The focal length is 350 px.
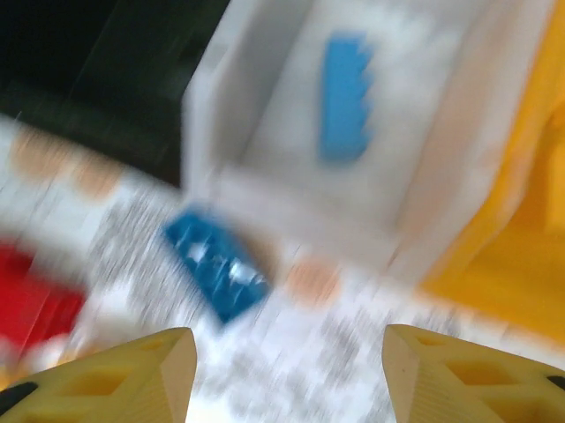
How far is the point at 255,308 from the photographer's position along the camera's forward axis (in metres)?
0.20

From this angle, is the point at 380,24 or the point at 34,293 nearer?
the point at 34,293

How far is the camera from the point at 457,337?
0.19 metres

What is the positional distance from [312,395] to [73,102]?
0.23 meters

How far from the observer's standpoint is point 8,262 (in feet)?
0.61

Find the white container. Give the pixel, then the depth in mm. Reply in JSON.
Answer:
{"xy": [266, 142], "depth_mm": 210}

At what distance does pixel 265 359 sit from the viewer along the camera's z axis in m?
0.19

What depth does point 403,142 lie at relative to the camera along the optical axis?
207mm

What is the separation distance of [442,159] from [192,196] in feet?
0.41

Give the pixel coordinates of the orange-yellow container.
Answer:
(512, 256)

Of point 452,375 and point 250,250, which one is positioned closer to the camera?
point 452,375

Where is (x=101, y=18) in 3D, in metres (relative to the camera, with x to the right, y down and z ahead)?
(-0.116, -0.122, 0.215)

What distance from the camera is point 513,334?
0.19 metres

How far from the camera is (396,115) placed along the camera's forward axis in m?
0.21

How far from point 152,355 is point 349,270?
141 millimetres

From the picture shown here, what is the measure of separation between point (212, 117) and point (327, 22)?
12.6cm

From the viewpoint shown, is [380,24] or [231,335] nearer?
[231,335]

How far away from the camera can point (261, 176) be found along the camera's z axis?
20.7 cm

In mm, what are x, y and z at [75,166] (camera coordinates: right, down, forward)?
(-131, -28, 214)
